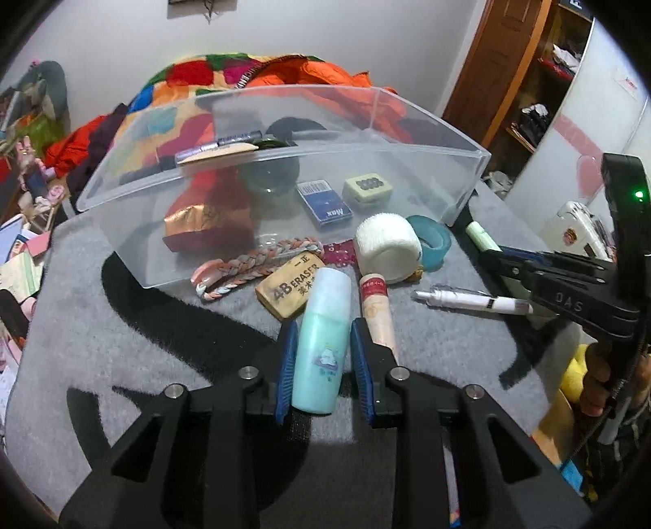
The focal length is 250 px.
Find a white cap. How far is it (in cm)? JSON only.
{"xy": [330, 291], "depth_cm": 11.9}
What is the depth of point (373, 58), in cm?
137.8
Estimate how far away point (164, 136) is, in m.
0.181
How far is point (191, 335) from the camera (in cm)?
11.3
